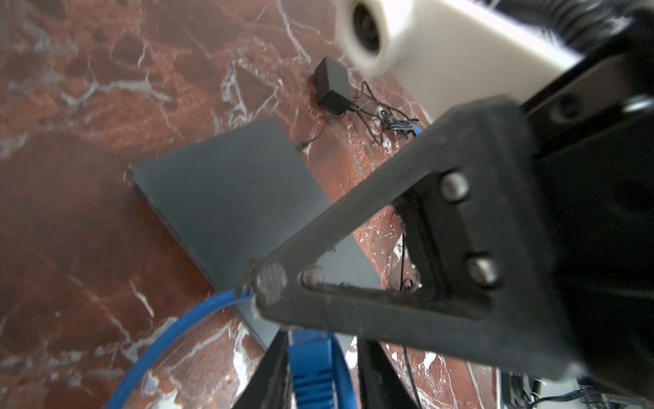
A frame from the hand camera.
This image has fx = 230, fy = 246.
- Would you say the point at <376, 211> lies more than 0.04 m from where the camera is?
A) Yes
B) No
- A
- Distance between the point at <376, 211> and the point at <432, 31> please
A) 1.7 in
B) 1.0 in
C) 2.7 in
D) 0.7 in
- C
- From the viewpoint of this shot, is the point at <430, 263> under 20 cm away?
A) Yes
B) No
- A
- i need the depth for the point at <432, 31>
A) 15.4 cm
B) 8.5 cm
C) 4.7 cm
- B
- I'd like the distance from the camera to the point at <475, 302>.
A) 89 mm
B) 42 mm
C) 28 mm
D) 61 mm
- D
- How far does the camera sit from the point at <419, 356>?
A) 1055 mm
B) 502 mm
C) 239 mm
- C
